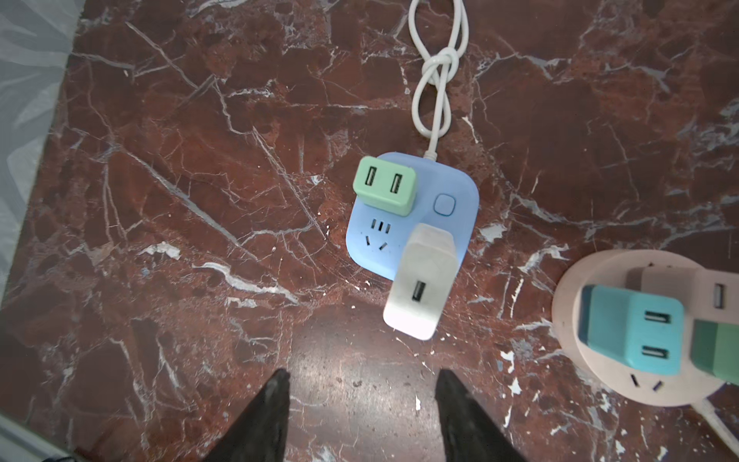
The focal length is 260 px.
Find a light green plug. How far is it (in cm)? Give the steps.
Location: (383, 180)
Opposite edges: (355, 175), (415, 194)
Size in pixels = sqrt((415 - 355)^2 + (194 - 175)^2) = 63 px
True size ≈ 4.3 cm
Distance = focal length * true size / size in pixels = 260 * 4.3 / 63 = 17.7 cm
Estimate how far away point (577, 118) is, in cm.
22.6
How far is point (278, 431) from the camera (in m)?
0.081
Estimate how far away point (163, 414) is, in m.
0.278
